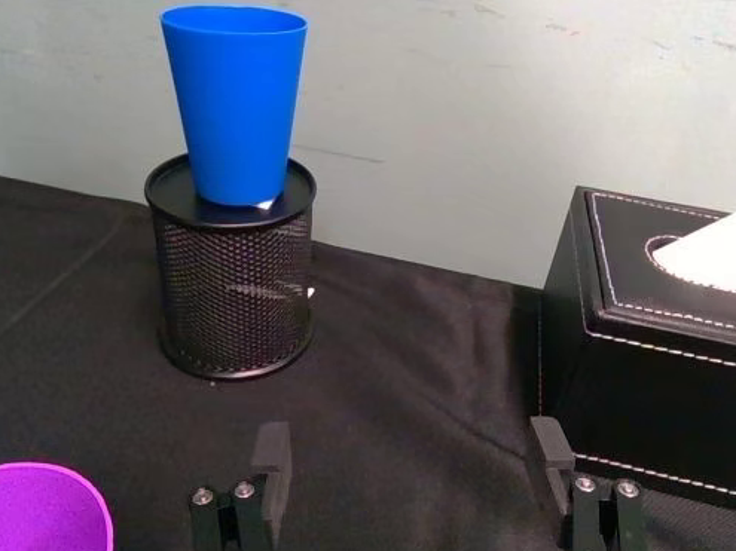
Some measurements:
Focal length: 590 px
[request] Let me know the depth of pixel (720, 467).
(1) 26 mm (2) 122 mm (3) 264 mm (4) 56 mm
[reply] (3) 264 mm
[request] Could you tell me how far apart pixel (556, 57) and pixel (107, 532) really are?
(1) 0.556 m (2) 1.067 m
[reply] (1) 0.556 m
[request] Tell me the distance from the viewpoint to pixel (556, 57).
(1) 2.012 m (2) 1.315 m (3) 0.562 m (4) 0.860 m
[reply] (3) 0.562 m
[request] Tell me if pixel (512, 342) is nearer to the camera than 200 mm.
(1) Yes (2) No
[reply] (2) No
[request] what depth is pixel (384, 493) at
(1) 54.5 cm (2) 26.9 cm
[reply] (2) 26.9 cm
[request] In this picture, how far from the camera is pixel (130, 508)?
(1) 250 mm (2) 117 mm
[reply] (1) 250 mm
